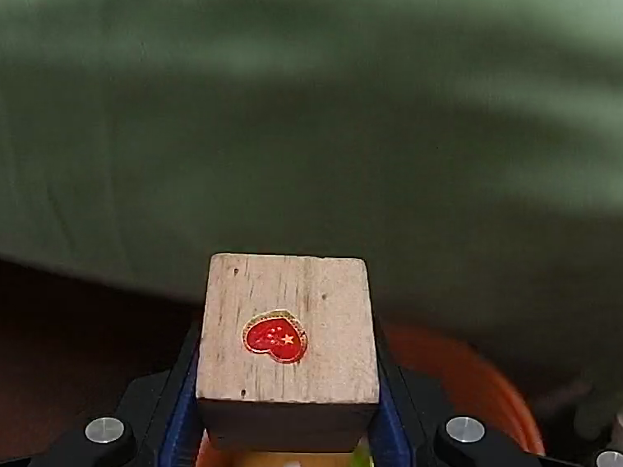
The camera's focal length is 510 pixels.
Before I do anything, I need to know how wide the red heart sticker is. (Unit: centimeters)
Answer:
1.2 cm
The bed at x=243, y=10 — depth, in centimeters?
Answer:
17.9 cm
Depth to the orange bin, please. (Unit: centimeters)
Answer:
34.1 cm
